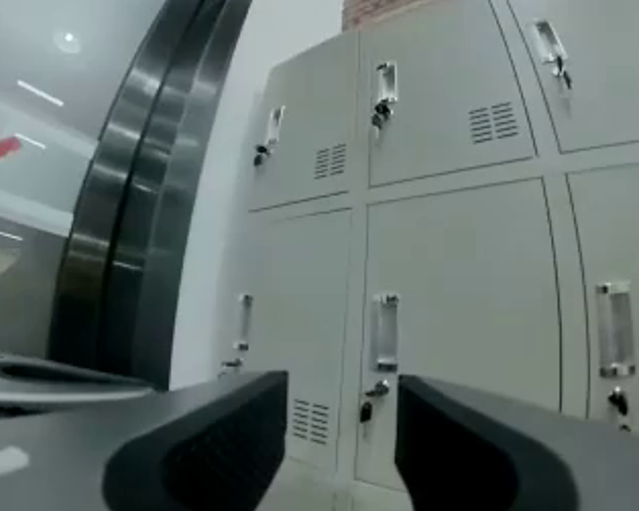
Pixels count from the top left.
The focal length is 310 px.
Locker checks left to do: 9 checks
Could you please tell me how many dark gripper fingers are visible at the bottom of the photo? There are two dark gripper fingers.
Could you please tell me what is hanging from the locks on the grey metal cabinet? Keys
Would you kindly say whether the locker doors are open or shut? They are shut.
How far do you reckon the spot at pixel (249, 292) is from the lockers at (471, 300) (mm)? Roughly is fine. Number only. 402
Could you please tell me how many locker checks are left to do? 9 checks
